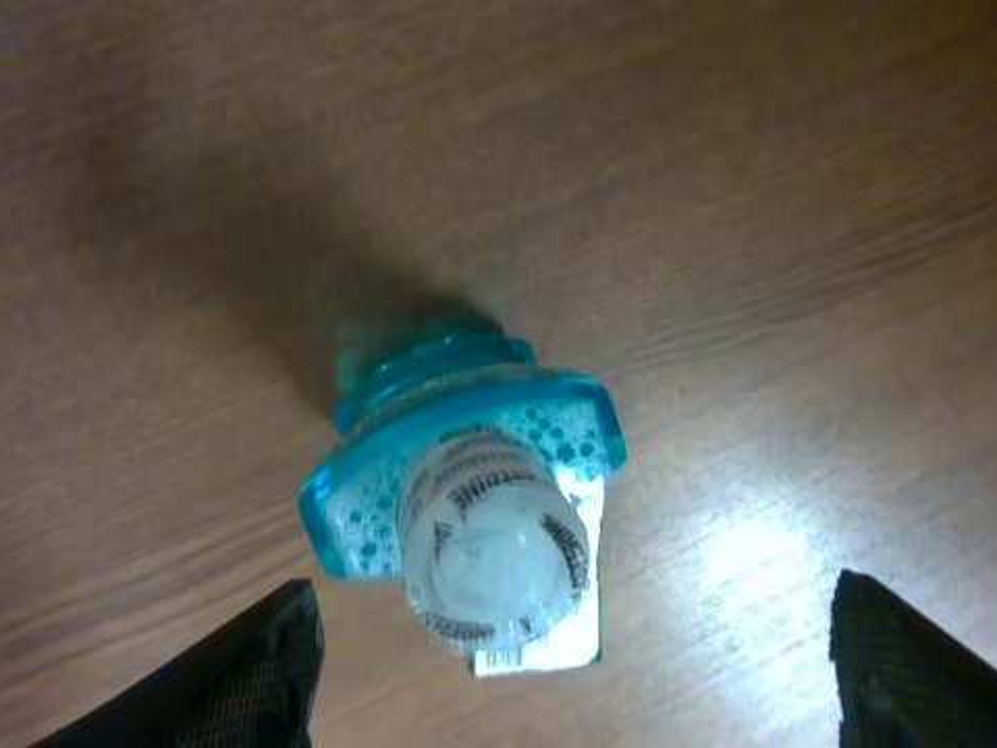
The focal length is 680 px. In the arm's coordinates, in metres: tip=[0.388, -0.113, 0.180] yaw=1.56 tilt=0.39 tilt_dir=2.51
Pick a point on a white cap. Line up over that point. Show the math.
White cap: pixel (482, 545)
Where the gripper would land: (533, 582)
Gap right in the image ≈ -0.008 m
Gap up in the image ≈ 0.007 m
Image right, in the arm's axes = (cos(yaw), sin(yaw)) = (cos(1.56), sin(1.56)) = (0.011, 1.000)
Image up, in the arm's axes = (-sin(yaw), cos(yaw)) = (-1.000, 0.011)
Move = gap right · image right + gap up · image up = -0.008 · (0.011, 1.000) + 0.007 · (-1.000, 0.011) = (-0.007, -0.008) m
New position = tip + move = (0.388, -0.113) + (-0.007, -0.008) = (0.381, -0.121) m
Distance to move = √((-0.007)² + (-0.008)²) = 0.011 m
Lined up already (within 0.02 m)? 0.011 < 0.02, so yes
